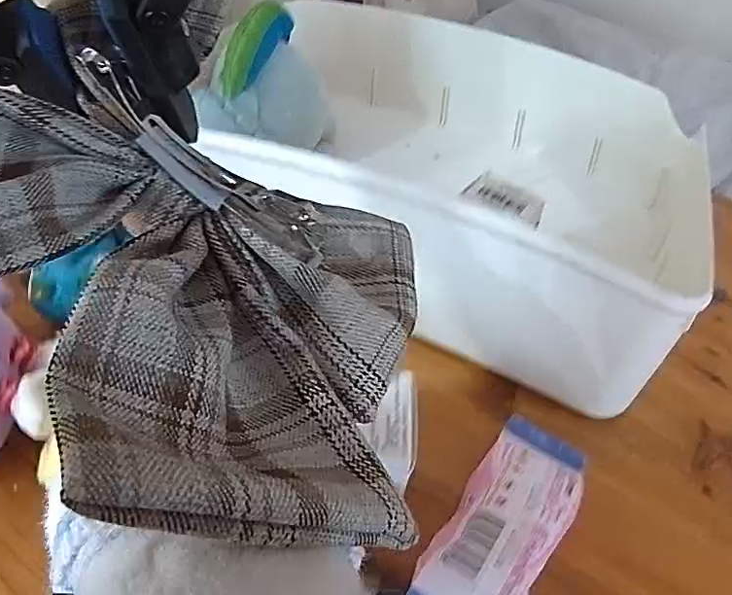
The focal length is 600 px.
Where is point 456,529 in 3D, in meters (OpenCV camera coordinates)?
(0.032, 0.074, 0.187)

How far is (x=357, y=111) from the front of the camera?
46.2 centimetres

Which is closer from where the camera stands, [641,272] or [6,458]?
[6,458]

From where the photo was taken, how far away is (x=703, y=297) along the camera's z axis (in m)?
0.201

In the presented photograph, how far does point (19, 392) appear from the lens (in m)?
0.203

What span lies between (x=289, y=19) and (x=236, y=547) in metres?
0.328

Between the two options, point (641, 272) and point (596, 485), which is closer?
point (596, 485)

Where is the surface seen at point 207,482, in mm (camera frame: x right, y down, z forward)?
(-27, 32, 99)

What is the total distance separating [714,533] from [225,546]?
0.756 feet

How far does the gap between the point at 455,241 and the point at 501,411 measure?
7.7cm

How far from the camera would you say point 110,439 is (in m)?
0.095

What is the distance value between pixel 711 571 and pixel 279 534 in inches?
8.36

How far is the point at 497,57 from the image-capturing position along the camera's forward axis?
411 millimetres

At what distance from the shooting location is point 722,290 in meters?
0.351

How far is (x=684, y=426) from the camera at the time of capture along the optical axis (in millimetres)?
265

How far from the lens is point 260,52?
33.1 centimetres

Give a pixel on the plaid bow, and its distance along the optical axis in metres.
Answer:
(111,290), 0.111 metres

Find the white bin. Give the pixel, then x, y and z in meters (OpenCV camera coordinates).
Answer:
(610, 309), at (0.094, 0.000, 0.219)

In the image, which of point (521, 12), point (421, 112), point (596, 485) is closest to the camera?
point (596, 485)
